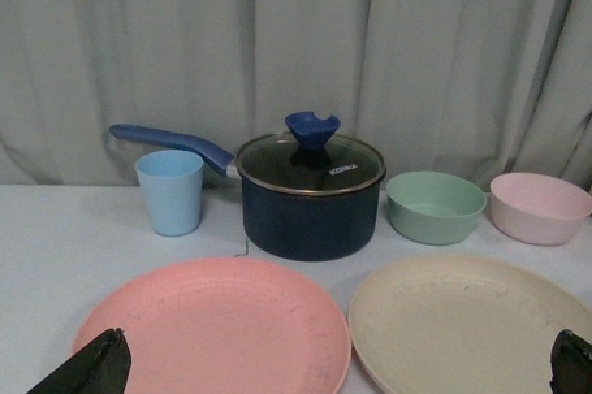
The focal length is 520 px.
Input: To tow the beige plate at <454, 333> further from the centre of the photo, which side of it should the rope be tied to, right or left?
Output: right
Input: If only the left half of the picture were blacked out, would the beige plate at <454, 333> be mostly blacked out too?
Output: no
